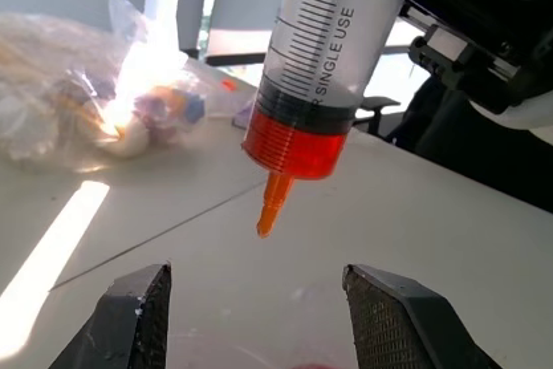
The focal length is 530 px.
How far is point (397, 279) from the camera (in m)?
0.091
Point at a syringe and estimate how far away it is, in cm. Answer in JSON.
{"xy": [340, 7], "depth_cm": 15.9}
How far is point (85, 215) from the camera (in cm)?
49.6
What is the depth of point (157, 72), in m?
0.632
